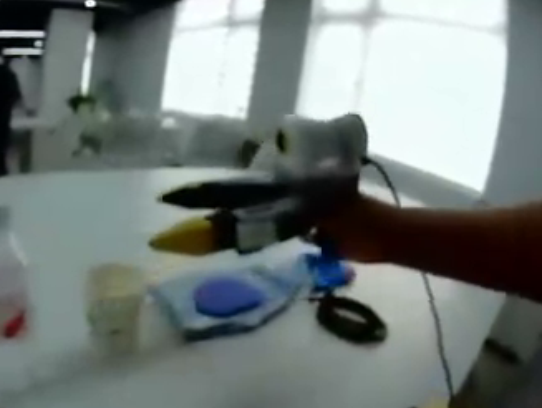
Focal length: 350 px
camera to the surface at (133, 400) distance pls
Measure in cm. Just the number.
26.3
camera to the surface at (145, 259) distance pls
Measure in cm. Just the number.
54.7
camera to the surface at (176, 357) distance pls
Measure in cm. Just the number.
33.8
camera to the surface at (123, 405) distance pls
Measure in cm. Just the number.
25.3
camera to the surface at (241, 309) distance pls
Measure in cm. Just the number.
44.9
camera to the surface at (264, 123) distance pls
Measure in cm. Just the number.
341.5
